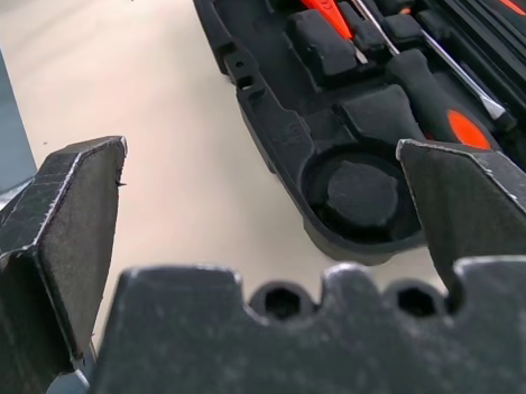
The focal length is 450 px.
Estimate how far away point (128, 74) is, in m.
0.280
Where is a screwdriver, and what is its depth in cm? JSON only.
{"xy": [442, 117], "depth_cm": 21.8}
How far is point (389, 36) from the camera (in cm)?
25.8
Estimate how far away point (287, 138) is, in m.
0.218
